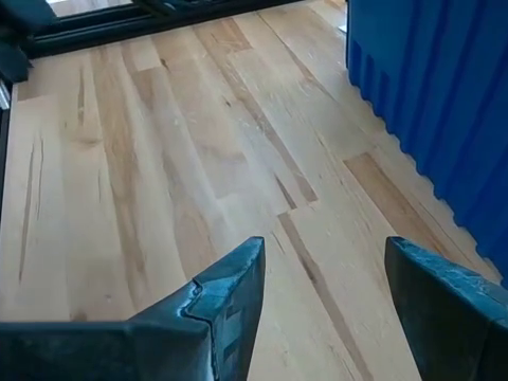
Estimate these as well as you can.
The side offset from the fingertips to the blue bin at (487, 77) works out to 11cm to the right.
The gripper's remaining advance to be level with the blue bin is 12cm.
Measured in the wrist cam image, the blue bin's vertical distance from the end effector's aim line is 5cm up.
